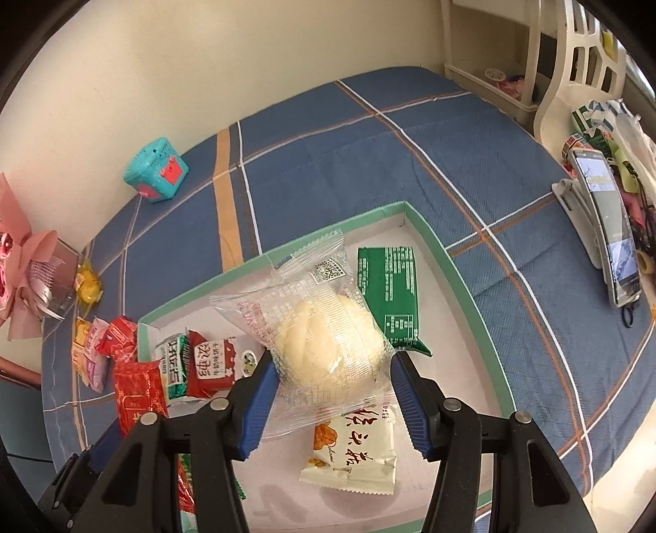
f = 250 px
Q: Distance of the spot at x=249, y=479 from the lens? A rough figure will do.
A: I'd say 6 in.
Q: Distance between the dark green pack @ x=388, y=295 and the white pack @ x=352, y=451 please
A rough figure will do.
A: Looks like 4 in.
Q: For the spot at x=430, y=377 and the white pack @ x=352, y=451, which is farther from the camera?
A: The spot at x=430, y=377 is the more distant one.
